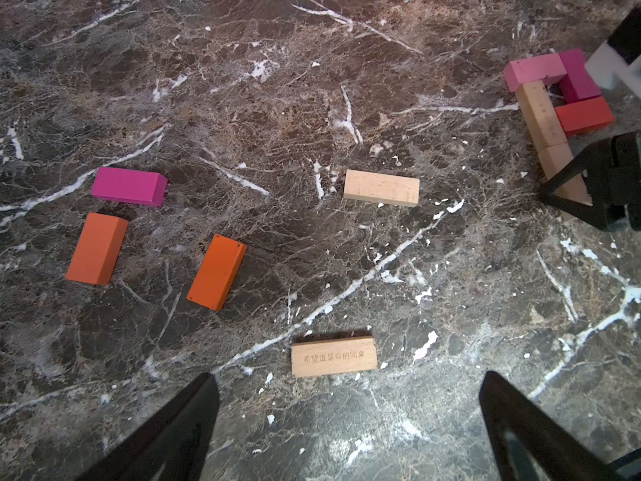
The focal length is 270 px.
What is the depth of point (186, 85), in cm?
30.5
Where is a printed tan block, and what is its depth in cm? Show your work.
Location: (333, 356)
Opposite edges: (291, 360), (376, 352)
Size in the image = sqrt((376 - 291)^2 + (360 - 352)^2) = 85 px
True size: about 7.4 cm
Depth = focal length * true size / size in the image = 270 * 7.4 / 85 = 23.5 cm
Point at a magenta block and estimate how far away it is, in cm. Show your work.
Location: (129, 186)
Opposite edges: (127, 203), (131, 169)
Size in the image = sqrt((131 - 127)^2 + (203 - 169)^2) = 34 px
True size: about 3.2 cm
Depth = focal length * true size / size in the image = 270 * 3.2 / 34 = 25.4 cm
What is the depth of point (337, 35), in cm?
32.5
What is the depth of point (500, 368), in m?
0.25
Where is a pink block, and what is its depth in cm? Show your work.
Location: (534, 71)
Opposite edges: (504, 78), (564, 66)
Size in the image = sqrt((564 - 504)^2 + (78 - 66)^2) = 61 px
True size: about 6.7 cm
Depth = focal length * true size / size in the image = 270 * 6.7 / 61 = 29.7 cm
